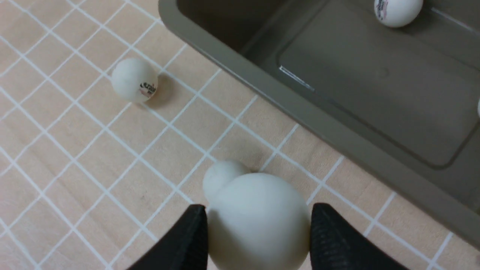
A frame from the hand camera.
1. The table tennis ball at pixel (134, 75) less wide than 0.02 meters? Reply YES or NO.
NO
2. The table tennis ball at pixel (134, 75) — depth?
11.8 inches
